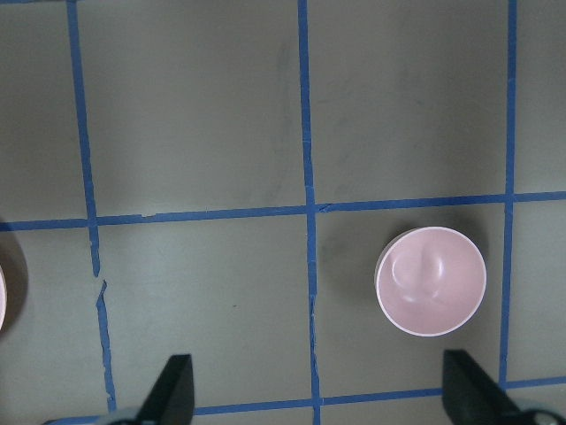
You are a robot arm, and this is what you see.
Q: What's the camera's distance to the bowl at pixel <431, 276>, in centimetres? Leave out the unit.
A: 47.8
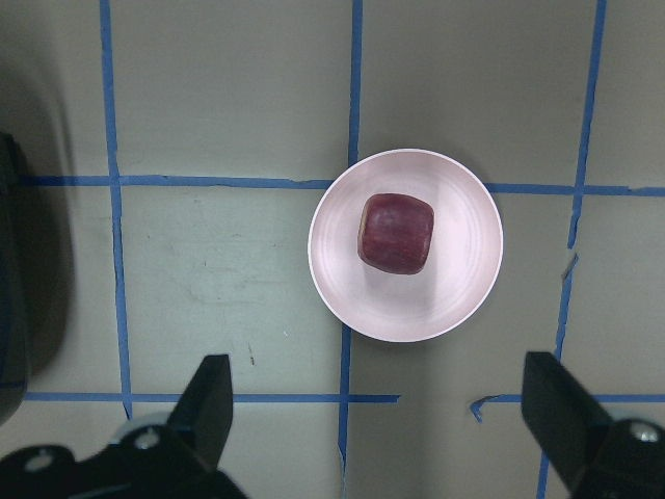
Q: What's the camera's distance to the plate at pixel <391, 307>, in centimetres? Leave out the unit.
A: 51.0
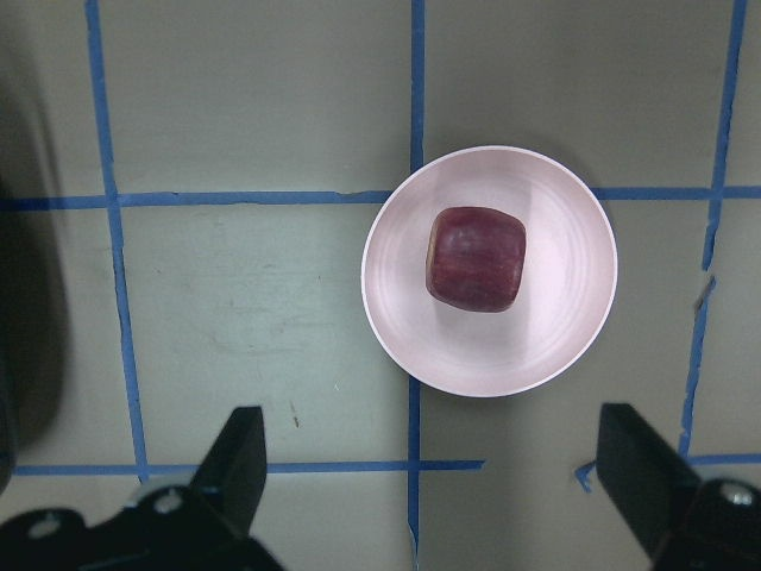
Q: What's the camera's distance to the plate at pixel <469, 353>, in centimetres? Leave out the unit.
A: 45.5
